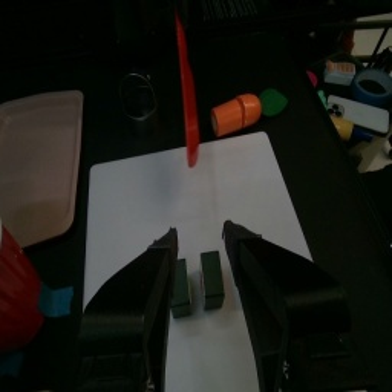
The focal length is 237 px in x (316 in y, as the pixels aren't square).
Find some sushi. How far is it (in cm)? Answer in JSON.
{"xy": [213, 276], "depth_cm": 23.4}
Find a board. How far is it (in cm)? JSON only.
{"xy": [232, 184], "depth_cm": 32.1}
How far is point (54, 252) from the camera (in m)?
0.292
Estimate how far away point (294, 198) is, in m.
0.312
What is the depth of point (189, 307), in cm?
23.3
